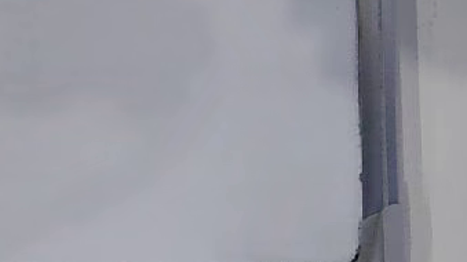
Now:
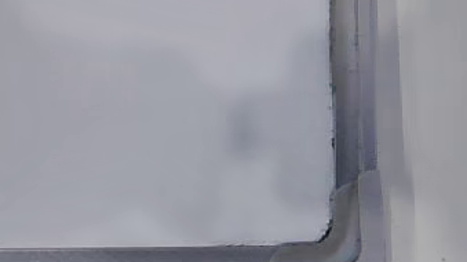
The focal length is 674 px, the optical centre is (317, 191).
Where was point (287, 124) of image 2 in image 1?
[320, 160]
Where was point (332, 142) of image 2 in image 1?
[360, 177]
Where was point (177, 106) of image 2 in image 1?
[225, 145]
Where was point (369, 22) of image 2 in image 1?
[393, 66]
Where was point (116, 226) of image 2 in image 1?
[177, 251]
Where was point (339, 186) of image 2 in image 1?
[366, 217]
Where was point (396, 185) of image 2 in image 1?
[415, 212]
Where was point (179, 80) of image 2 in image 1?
[227, 121]
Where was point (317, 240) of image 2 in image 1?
out of view
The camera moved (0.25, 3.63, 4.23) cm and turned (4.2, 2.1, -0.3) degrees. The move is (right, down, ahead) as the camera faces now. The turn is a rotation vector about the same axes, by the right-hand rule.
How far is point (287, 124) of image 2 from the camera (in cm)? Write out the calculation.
In image 1: (320, 160)
Lens distortion: small
With the camera's turn undone = (320, 160) rotated by (-4.2, -2.1, 0.3) degrees = (295, 209)
Disparity in y = 209 - 124 = 85 px
Pixels from centre = 209 - 191 = 18 px
Depth = (focal length * move down - pixels from centre * move ahead) / disparity = (674 * 3.63 - 18 * 4.23) / 85 = (2446.62 - 76.14) / 85 = 2370.48 / 85 = 27.9 cm
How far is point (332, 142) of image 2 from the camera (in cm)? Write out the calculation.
In image 1: (360, 177)
Lens distortion: small
With the camera's turn undone = (360, 177) rotated by (-4.2, -2.1, 0.3) degrees = (335, 227)
Disparity in y = 227 - 142 = 85 px
Pixels from centre = 227 - 191 = 36 px
Depth = (focal length * move down - pixels from centre * move ahead) / disparity = (674 * 3.63 - 36 * 4.23) / 85 = (2446.62 - 152.28) / 85 = 2294.34 / 85 = 27.0 cm
